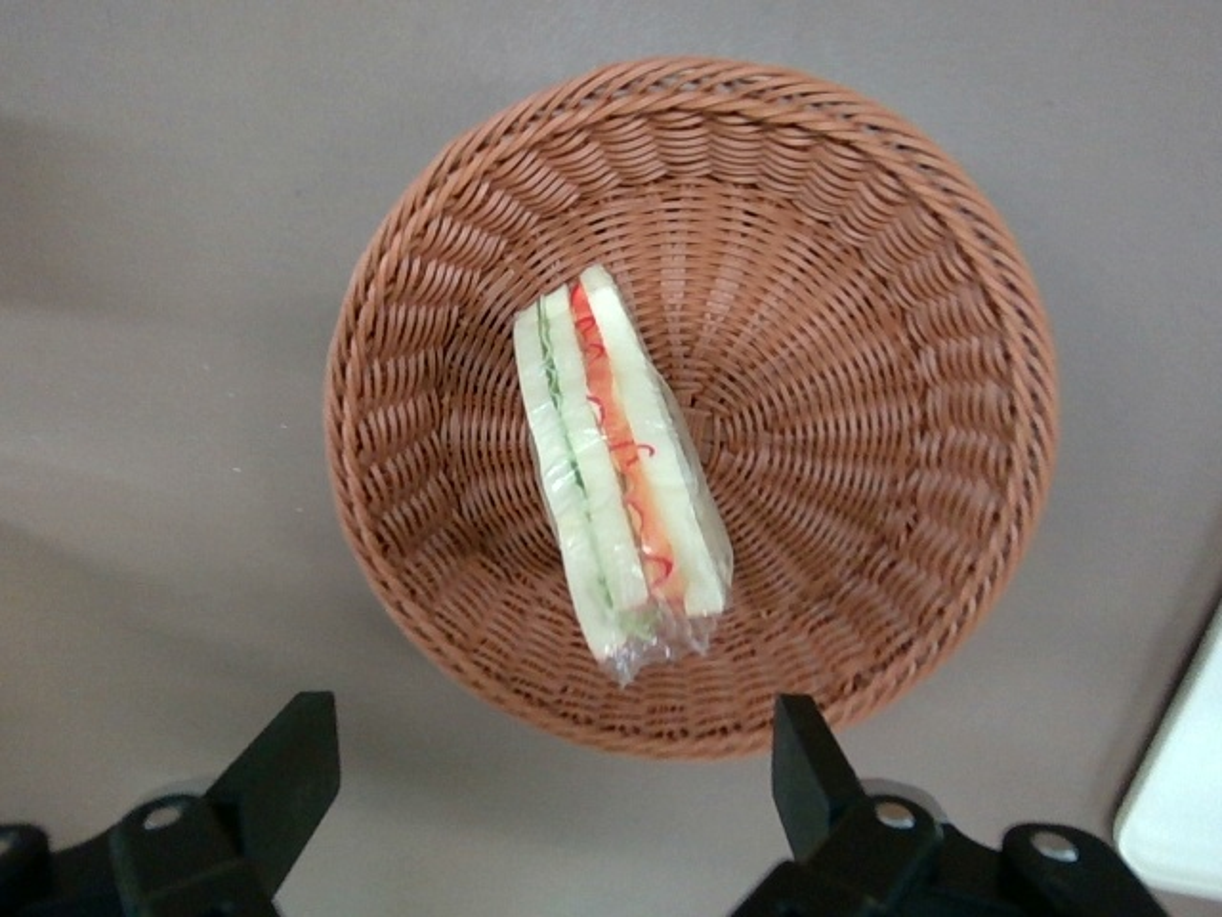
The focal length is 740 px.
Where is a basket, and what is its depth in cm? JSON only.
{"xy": [829, 291], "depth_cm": 31.7}
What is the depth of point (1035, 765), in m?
0.397
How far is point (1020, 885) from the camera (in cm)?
9.1
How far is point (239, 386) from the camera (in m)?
0.358
